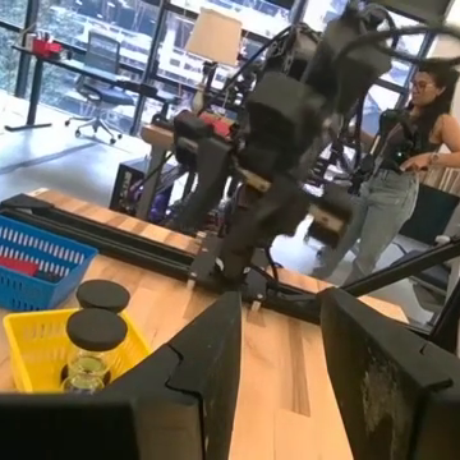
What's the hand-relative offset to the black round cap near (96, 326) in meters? left: 0.130m, down: 0.123m and forward: 0.182m
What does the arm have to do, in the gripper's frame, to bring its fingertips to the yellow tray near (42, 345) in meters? left: 0.204m, down: 0.175m and forward: 0.230m
